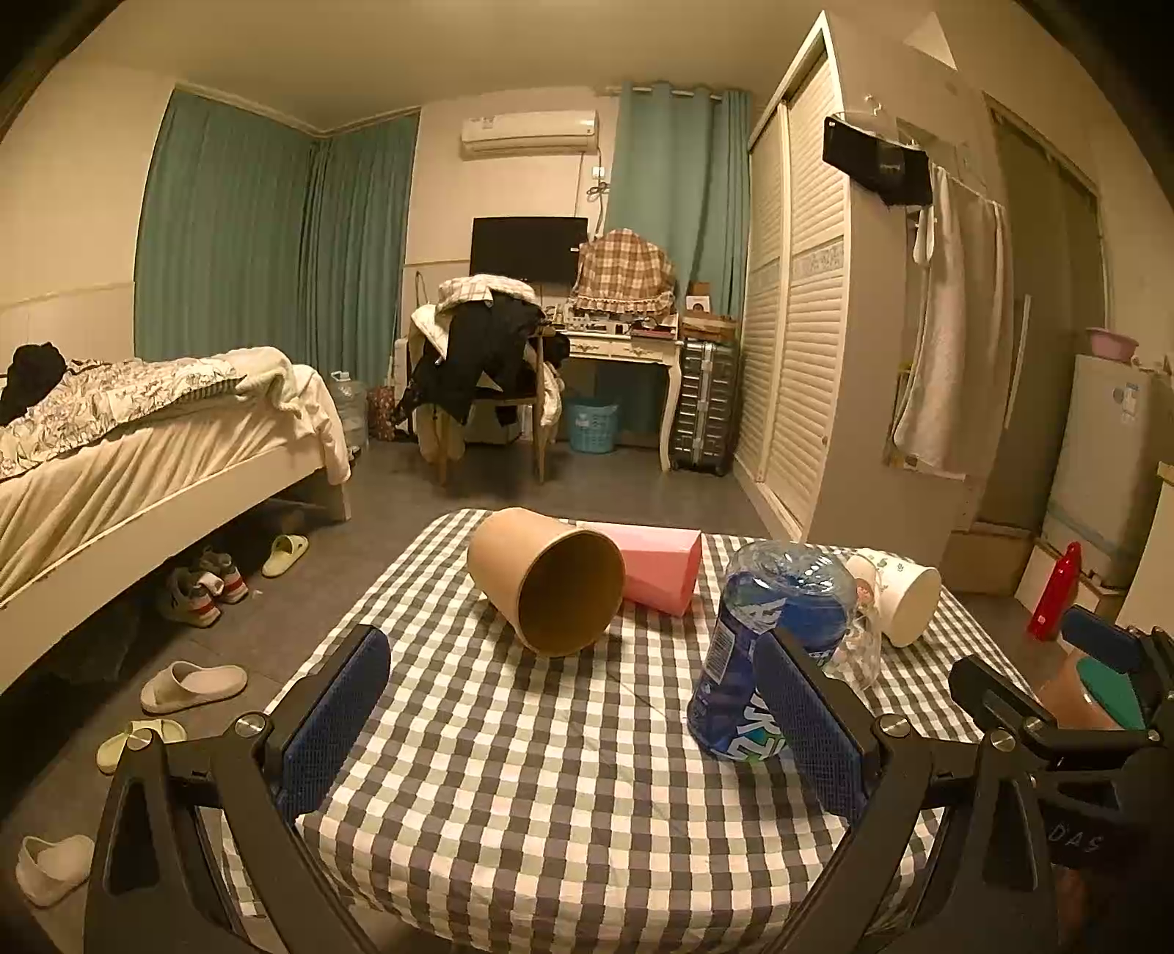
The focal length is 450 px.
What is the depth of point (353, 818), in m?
0.155
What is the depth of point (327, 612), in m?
1.078
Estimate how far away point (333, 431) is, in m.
1.398
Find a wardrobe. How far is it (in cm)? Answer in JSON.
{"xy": [829, 263], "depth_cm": 124.8}
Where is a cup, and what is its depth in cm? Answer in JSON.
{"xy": [552, 574], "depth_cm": 34.4}
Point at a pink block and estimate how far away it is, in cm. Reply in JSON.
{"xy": [662, 558], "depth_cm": 32.5}
